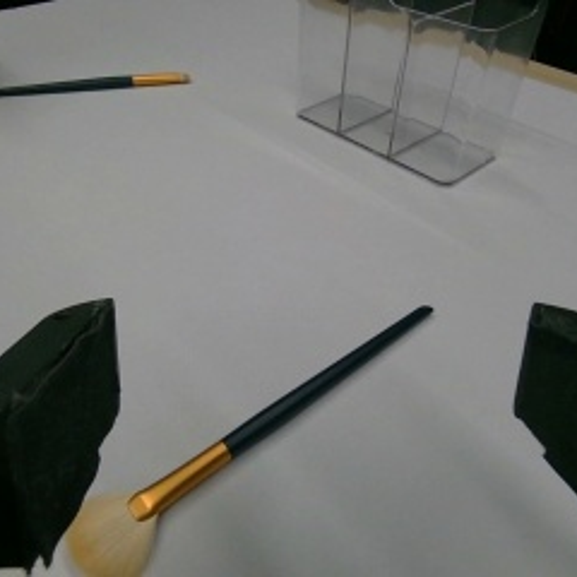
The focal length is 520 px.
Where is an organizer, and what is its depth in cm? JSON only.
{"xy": [409, 63], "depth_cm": 27.5}
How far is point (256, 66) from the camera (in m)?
0.428
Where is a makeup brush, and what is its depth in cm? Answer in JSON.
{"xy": [109, 537], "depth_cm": 15.5}
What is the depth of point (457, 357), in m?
0.208
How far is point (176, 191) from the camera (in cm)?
29.6
